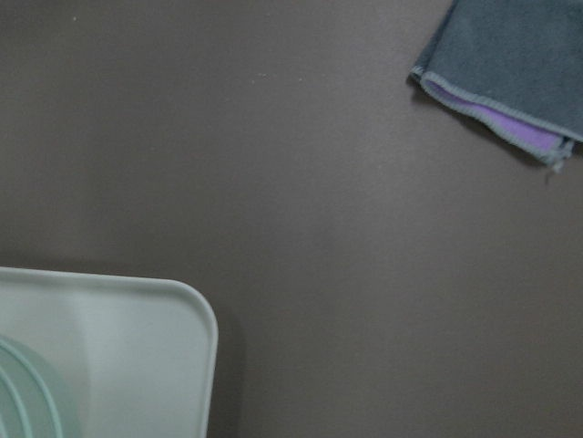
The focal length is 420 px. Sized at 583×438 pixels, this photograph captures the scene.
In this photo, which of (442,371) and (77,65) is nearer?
(442,371)

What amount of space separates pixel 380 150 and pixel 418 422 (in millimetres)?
176

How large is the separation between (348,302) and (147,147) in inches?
6.78

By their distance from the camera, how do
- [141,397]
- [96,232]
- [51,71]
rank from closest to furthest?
[141,397] < [96,232] < [51,71]

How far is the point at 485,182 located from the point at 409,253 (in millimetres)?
74

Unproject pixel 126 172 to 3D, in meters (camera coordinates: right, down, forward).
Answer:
(-0.113, -0.031, 0.287)

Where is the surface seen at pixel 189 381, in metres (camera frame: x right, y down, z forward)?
(-0.063, 0.100, 0.257)

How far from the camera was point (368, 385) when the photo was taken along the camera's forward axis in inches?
10.23

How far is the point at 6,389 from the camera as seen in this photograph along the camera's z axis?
0.789 ft

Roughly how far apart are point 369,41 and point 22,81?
9.95 inches

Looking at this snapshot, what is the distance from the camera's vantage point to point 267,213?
0.28 meters

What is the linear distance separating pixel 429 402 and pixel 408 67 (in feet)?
0.75

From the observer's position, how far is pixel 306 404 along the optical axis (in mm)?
257

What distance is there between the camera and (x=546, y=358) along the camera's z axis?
26.5 cm

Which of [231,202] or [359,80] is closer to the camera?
[231,202]

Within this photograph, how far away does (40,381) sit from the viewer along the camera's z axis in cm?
25.2

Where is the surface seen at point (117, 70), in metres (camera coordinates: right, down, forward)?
(-0.127, -0.106, 0.303)

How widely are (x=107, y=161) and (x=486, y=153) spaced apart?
0.26m

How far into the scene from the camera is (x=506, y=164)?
29.2cm

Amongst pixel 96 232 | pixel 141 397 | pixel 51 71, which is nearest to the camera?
pixel 141 397

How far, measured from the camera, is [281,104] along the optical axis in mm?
299

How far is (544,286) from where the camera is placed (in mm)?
274

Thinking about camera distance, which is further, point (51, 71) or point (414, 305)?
point (51, 71)
